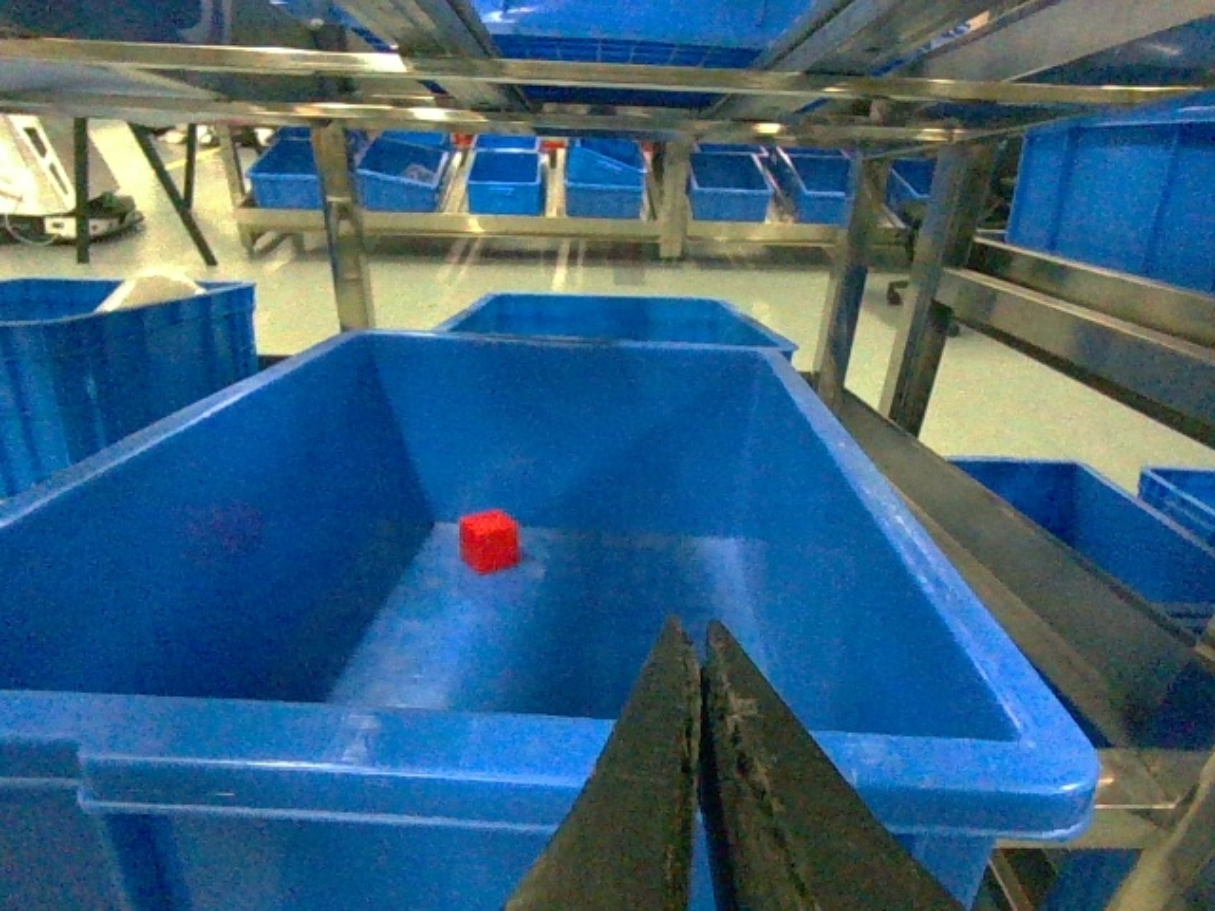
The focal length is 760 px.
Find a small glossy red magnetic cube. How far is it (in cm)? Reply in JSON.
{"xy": [486, 532], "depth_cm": 58.4}
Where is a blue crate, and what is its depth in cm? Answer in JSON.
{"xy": [348, 748], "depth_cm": 17.3}
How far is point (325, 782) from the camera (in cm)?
16.8
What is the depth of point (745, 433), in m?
0.638
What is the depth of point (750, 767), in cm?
7.5
